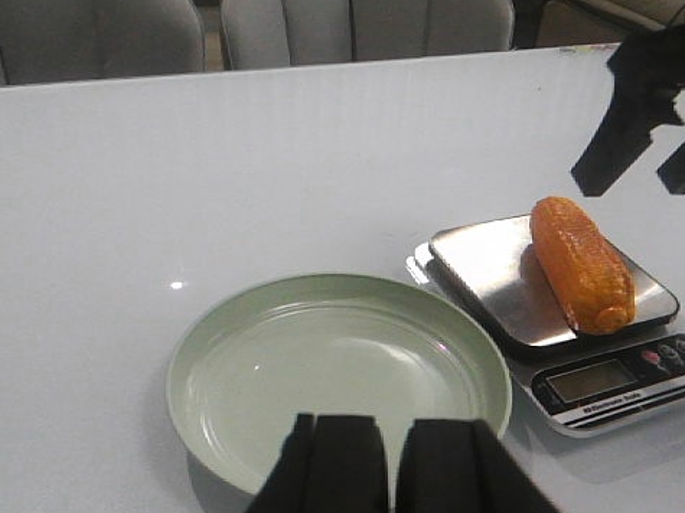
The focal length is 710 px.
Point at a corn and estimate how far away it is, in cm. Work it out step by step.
Pixel: (589, 277)
Opposite edges: (549, 280), (614, 248)
Apparent size = √((614 - 549)² + (280 - 248)²) = 72 px
Actual size ≈ 4.5 cm
Distance = focal length × actual size / apparent size = 710 × 4.5 / 72 = 44.4 cm
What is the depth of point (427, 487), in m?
0.096
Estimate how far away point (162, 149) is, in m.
0.688
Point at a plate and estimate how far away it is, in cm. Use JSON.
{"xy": [323, 343], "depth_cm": 46.0}
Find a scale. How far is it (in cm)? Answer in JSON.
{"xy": [591, 385], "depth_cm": 42.8}
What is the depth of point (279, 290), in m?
0.474
